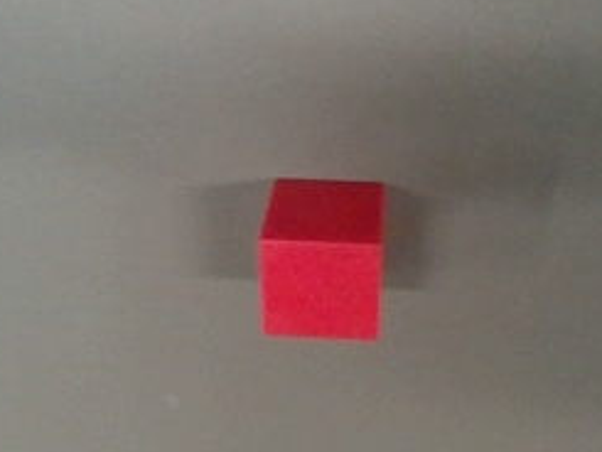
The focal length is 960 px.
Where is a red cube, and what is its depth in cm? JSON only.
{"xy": [320, 249], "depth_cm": 26.0}
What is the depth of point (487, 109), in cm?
28.2
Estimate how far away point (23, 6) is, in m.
0.277
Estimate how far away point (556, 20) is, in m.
0.267
